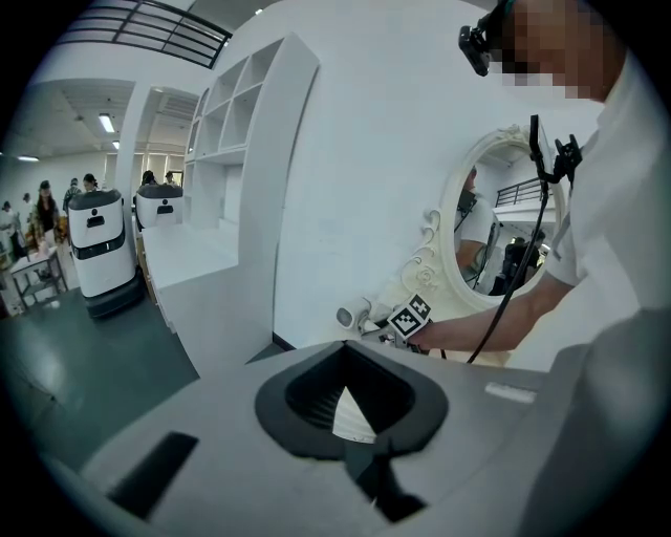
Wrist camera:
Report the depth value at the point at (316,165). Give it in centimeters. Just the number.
66.6
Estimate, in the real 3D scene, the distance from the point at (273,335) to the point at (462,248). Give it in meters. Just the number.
1.338
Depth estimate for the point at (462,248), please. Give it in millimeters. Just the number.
476
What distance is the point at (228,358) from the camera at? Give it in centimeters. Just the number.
78.0
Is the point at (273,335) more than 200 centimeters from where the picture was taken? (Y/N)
N
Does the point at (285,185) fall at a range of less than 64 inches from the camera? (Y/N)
Y
